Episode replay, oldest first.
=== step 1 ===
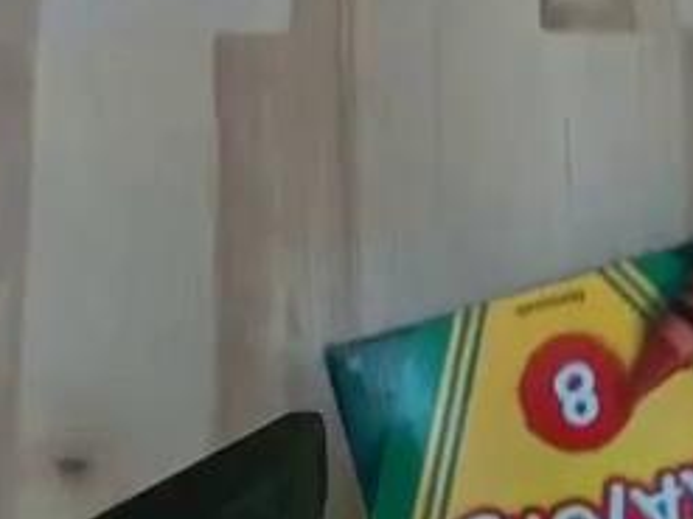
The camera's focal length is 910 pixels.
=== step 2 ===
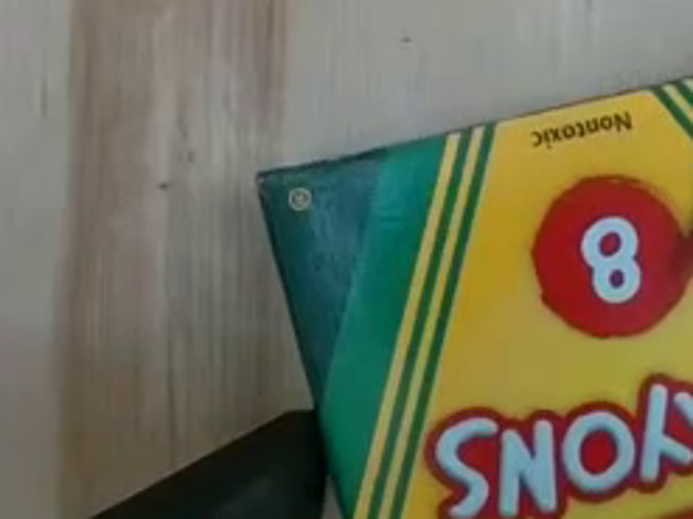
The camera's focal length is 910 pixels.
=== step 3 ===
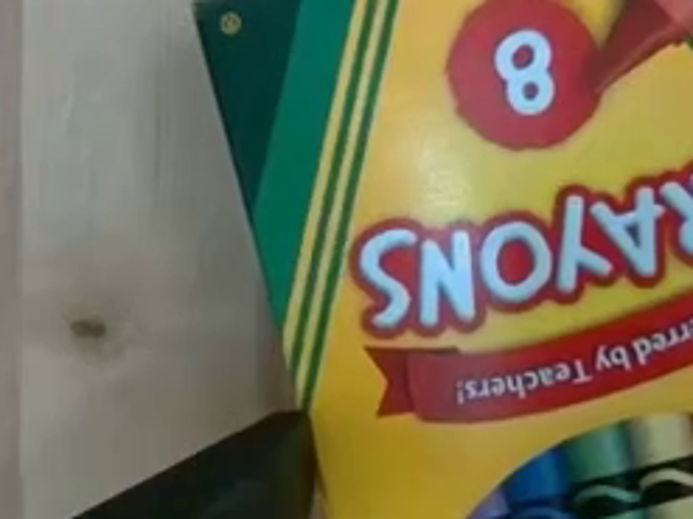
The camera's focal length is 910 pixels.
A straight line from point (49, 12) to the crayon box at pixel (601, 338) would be 81 millimeters long.
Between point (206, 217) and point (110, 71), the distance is 22 millimeters.
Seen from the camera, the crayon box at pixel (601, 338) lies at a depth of 98 millimeters.
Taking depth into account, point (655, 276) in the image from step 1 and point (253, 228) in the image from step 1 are 68 millimeters apart.
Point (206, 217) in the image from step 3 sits 123 millimeters from the camera.
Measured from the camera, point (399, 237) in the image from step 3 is 103 millimeters away.
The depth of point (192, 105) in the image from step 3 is 124 millimeters.
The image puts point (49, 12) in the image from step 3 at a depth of 128 millimeters.
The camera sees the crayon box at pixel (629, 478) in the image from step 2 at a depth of 92 millimeters.
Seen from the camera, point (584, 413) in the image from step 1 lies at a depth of 137 millimeters.
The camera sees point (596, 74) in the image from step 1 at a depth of 157 millimeters.
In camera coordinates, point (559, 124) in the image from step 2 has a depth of 95 millimeters.
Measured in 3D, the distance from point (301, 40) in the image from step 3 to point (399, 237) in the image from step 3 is 24 millimeters.
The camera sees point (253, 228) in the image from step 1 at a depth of 162 millimeters.
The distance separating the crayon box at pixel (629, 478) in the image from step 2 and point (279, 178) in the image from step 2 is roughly 49 millimeters.
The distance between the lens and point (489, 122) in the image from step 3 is 100 millimeters.
